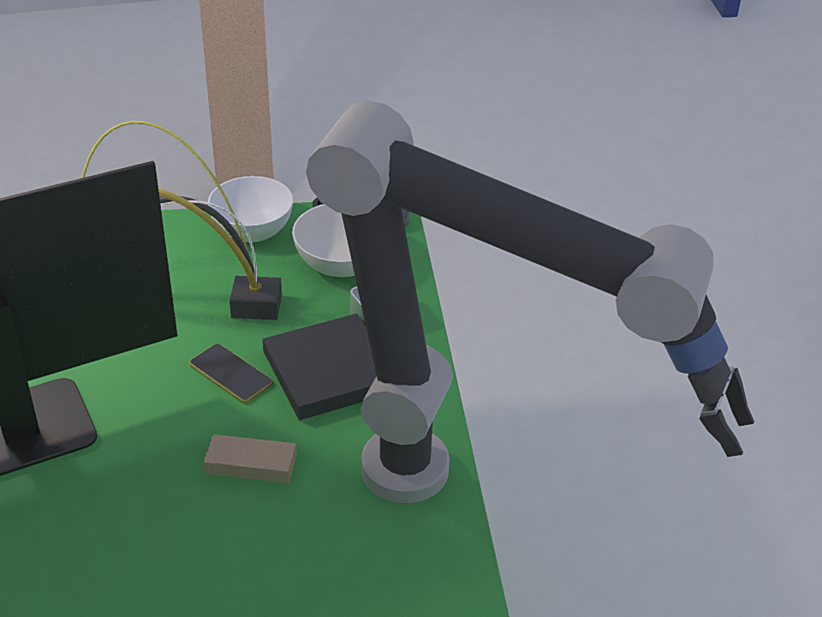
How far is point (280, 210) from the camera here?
8.029 feet

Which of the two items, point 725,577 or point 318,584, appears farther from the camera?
point 725,577

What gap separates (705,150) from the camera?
4026 millimetres

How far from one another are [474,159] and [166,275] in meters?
2.119

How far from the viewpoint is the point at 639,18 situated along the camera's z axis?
4.704 meters

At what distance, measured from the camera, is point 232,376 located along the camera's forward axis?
2.112m

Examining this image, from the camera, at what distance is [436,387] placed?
1830 mm

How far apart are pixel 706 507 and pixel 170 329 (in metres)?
1.438

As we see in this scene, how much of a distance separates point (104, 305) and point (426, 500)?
58.6 cm

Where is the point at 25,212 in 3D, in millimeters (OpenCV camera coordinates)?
(-549, -137, 1772)

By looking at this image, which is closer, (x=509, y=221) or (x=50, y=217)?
(x=509, y=221)

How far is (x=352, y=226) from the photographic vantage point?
1.642 metres

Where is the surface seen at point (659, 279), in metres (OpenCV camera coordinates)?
(0.306, -0.035, 1.534)

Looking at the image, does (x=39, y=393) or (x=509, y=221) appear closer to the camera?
(x=509, y=221)

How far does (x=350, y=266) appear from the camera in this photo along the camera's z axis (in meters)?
2.262

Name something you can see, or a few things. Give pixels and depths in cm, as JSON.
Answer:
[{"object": "box", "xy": [250, 458], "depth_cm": 194.5}, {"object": "phone", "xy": [231, 373], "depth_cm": 211.9}]

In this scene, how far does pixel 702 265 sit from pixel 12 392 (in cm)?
105.9

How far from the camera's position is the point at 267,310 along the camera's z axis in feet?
7.288
